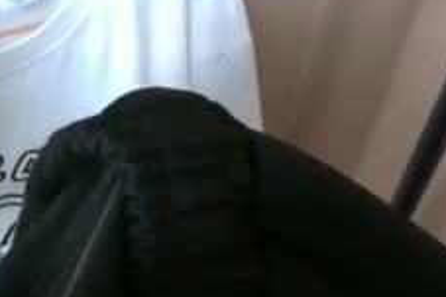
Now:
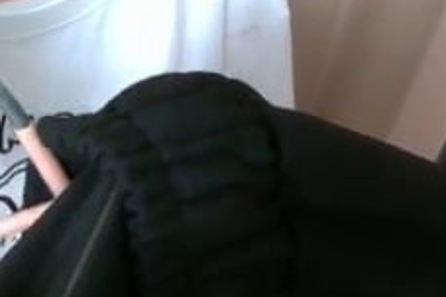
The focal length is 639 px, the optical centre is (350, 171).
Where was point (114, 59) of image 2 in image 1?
[81, 94]
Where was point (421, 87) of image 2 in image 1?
[390, 105]
